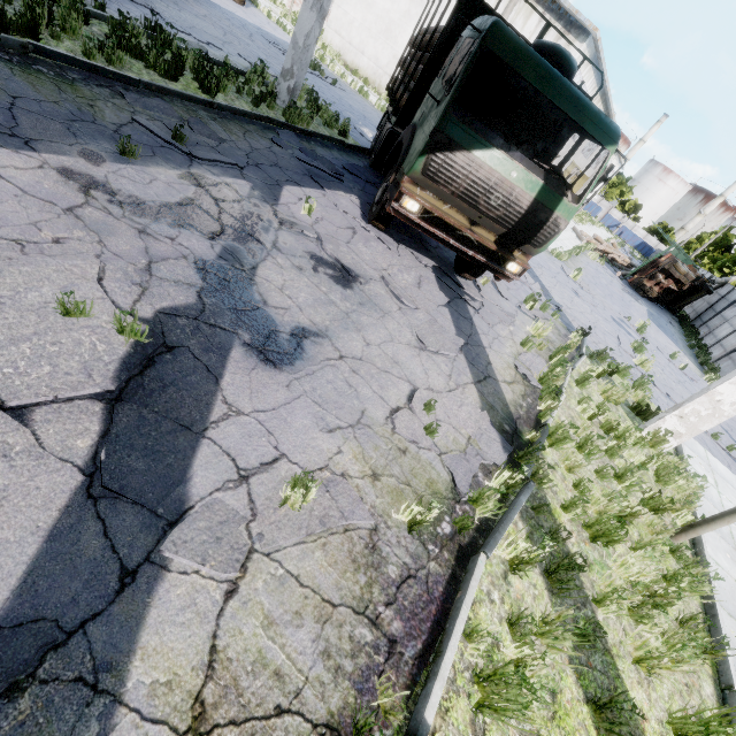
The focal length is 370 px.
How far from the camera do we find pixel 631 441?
23.9ft

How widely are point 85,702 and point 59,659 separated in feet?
0.78

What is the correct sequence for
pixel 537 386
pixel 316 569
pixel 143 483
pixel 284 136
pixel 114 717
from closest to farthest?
pixel 114 717 < pixel 143 483 < pixel 316 569 < pixel 537 386 < pixel 284 136

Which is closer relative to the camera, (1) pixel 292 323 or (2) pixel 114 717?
(2) pixel 114 717

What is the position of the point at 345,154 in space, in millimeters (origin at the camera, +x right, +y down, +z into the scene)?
(-652, -6204, 10703)

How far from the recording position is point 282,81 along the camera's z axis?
10.4 m

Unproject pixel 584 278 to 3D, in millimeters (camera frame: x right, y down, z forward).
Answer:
(10640, -4375, 18062)

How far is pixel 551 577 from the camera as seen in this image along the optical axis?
3.74 meters

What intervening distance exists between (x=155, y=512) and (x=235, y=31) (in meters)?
19.0

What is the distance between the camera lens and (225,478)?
279cm

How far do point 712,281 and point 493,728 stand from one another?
124ft

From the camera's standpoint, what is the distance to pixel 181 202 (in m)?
4.88

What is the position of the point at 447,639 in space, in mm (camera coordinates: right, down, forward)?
(591, 2011, 2721)

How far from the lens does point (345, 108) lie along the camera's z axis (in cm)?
1559

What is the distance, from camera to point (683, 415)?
7.38 meters

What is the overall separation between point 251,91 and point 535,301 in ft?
30.1

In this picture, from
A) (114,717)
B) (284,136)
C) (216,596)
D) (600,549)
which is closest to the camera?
(114,717)

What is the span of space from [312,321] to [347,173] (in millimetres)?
6717

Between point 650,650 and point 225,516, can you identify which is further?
point 650,650

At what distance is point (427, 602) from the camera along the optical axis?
296 cm

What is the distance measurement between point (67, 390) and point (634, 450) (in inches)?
321

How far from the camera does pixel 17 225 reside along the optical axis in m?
3.34

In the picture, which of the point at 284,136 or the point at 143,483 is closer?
the point at 143,483
